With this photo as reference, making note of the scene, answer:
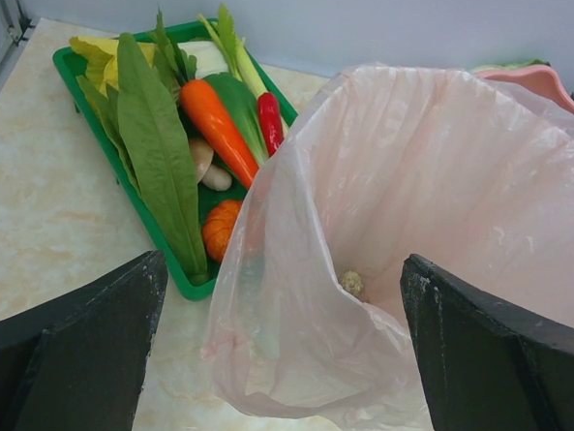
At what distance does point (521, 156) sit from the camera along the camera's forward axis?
1.009 ft

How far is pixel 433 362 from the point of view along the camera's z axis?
0.117 meters

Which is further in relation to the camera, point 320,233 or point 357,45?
point 357,45

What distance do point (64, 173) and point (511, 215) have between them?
0.477 metres

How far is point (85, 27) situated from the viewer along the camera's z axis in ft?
2.084

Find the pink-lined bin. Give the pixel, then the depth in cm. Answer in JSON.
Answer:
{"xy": [462, 201], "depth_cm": 35.2}

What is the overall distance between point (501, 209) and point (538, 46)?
49.7cm

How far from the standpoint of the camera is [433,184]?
36.1cm

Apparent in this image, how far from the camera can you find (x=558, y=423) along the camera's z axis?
6.5 cm

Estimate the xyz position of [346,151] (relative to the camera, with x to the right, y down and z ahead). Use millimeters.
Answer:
(42, -46, 299)

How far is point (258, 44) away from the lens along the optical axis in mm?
672

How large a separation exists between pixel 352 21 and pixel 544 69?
11.13 inches

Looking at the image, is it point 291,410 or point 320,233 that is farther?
point 291,410

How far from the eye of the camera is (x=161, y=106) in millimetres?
430

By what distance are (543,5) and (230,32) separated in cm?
46.1

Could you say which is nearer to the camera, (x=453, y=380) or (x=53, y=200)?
(x=453, y=380)

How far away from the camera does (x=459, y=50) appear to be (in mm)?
680

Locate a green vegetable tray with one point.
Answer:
(71,70)

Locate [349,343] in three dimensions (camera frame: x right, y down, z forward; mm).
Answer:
(31, 64, 210)
